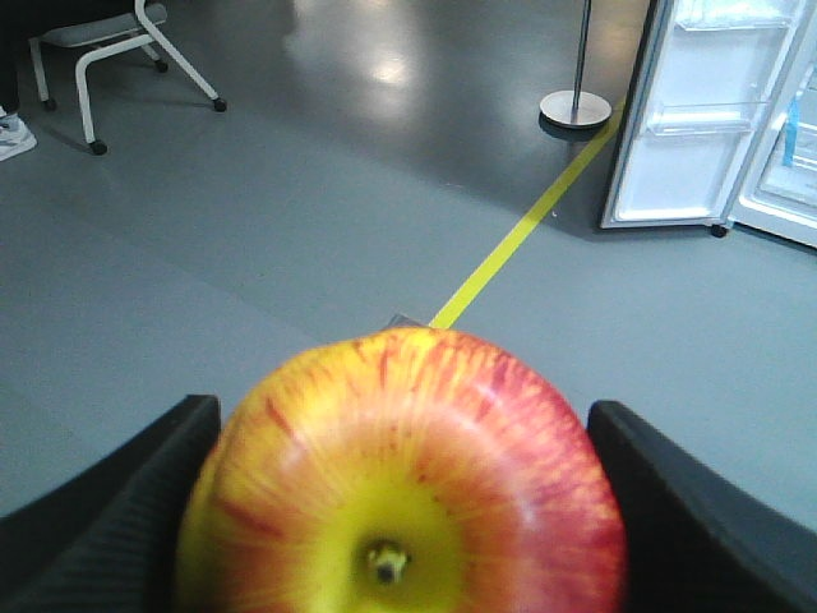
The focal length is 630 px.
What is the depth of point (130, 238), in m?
2.020
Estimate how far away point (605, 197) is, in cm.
186.0
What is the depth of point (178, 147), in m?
2.408
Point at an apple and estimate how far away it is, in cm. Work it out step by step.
Pixel: (421, 447)
Endpoints: (202, 469), (601, 469)
Apparent size = 601 - 202 = 399 px
Real size ~ 6.1 cm
Distance = focal length * real size / apparent size = 630 * 6.1 / 399 = 9.6 cm
